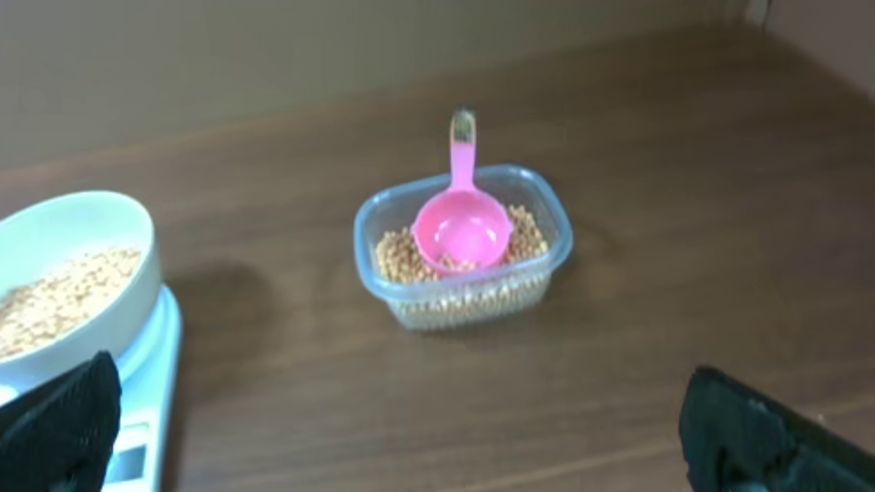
whats the distance to the pink scoop near 462,230 from the gripper fingers
In millimeters, please. Reply in plain English.
Answer: The gap between the jaw tips and the pink scoop near 462,230 is about 394 mm.
How far is the scale near 146,361 from where the fingertips are in millimeters? Reply in plain English.
Answer: The scale near 146,361 is located 416 mm from the end effector's fingertips.
